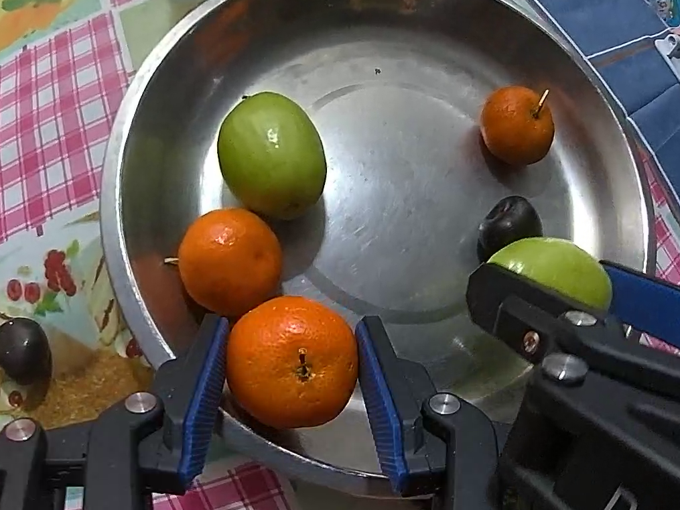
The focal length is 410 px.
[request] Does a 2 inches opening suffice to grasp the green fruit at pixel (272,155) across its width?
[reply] Yes
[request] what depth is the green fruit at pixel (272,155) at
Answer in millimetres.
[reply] 134 millimetres
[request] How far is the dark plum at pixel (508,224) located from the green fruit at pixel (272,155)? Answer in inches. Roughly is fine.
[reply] 4 inches
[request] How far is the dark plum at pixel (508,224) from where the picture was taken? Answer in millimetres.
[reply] 140 millimetres
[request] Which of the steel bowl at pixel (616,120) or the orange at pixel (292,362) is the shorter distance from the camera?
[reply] The orange
